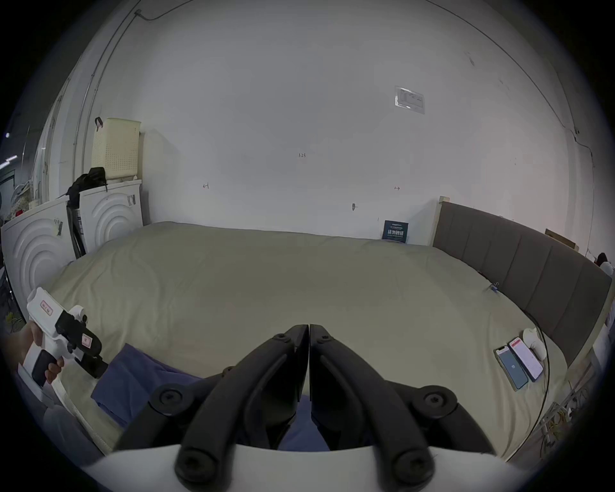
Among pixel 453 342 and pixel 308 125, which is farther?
pixel 308 125

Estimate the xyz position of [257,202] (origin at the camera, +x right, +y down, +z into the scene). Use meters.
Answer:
(-0.313, -0.272, 1.081)

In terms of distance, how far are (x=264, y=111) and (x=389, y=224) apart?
105.5 cm

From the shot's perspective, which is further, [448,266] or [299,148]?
[299,148]

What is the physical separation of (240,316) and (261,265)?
26.9 centimetres

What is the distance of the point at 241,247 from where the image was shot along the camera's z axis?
771 mm

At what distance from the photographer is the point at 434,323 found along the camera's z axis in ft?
1.21

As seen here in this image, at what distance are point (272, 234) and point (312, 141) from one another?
0.59m

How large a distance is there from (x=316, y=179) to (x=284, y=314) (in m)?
0.84

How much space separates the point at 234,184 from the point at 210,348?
1.00 m

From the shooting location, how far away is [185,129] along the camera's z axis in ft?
2.98

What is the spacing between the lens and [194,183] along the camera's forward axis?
104.3 centimetres

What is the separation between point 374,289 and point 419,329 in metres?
0.19

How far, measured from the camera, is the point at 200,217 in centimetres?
112.3

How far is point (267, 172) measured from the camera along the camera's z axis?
1.02 meters

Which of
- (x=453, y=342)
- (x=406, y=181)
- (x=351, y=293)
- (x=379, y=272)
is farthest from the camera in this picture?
(x=406, y=181)

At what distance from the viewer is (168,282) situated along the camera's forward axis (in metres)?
0.44

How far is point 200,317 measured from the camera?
1.140ft

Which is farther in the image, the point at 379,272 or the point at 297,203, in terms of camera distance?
the point at 297,203

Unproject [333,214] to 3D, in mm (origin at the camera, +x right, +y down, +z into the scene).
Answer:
(157, -197, 1093)

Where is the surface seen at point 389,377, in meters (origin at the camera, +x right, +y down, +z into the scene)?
(0.148, 0.237, 0.251)

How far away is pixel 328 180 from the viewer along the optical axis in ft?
3.37

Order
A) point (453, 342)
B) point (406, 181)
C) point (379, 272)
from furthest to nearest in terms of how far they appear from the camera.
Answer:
point (406, 181) > point (379, 272) > point (453, 342)
